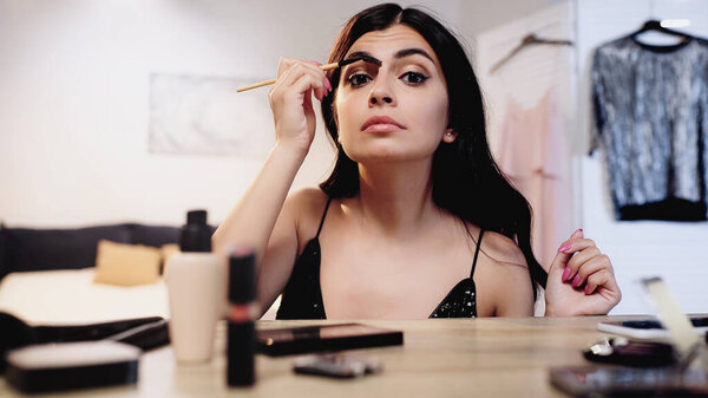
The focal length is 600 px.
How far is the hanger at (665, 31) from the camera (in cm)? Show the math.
Edge pixels: (631, 33), (693, 37)
Real span ~ 29.8 cm
Span in the image = sqrt((693 - 631)**2 + (37 - 33)**2) = 62 px
Depth = focal length * real span / span in the image = 600 * 29.8 / 62 = 288.4 cm
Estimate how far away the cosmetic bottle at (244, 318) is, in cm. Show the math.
Edge pixels: (242, 249), (240, 387)
Real span ~ 10.4 cm
Span in the image = sqrt((242 - 240)**2 + (387 - 249)**2) = 138 px
Depth = focal length * real span / span in the image = 600 * 10.4 / 138 = 45.2 cm
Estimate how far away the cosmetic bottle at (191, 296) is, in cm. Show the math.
Edge pixels: (194, 209), (194, 364)
Real span ~ 14.8 cm
Span in the image = 364 - 209 = 155 px
Depth = focal length * real span / span in the image = 600 * 14.8 / 155 = 57.3 cm
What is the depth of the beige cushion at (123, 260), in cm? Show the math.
Edge pixels: (96, 263), (161, 263)
Real span ~ 37.1 cm
Span in the image = 161 - 96 = 65 px
Depth = focal length * real span / span in the image = 600 * 37.1 / 65 = 342.5 cm
